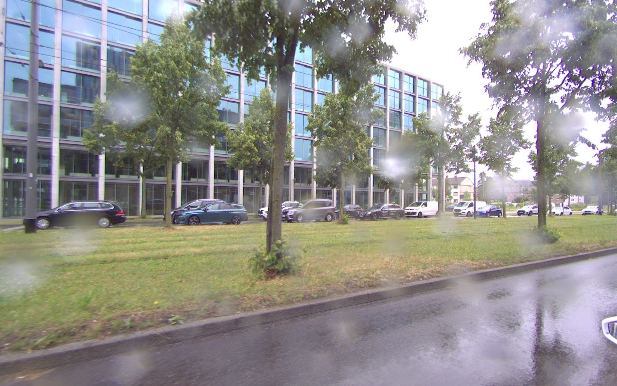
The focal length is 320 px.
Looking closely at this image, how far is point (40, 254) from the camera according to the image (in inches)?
302

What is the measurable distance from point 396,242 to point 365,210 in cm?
1802

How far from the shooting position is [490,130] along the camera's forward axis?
30.9 m

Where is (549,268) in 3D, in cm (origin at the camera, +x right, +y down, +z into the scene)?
(558, 164, 741)

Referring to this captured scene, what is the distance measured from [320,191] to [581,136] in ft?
137

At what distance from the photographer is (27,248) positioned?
28.5 feet

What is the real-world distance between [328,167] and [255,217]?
10.6 metres

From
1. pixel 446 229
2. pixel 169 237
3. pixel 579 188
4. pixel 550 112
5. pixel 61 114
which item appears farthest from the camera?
pixel 579 188

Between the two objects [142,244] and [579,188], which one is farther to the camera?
[579,188]

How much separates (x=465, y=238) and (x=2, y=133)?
3865cm

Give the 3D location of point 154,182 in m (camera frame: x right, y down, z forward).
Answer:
(-18.31, -1.45, 37.04)

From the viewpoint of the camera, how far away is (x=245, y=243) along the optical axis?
9.71 metres

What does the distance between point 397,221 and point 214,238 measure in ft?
43.2

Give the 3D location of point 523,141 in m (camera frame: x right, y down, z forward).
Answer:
(20.93, -5.10, 31.17)

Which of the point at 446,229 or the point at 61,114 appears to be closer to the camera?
the point at 446,229

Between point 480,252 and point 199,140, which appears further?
point 199,140

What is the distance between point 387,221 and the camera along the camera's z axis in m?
21.0

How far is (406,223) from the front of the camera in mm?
19452

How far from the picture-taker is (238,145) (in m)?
28.3

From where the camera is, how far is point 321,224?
18.1m

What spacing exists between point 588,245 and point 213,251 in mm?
11278

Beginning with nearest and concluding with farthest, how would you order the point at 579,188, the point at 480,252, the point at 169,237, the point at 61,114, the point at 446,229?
1. the point at 480,252
2. the point at 169,237
3. the point at 446,229
4. the point at 61,114
5. the point at 579,188

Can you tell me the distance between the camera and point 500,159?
31254mm
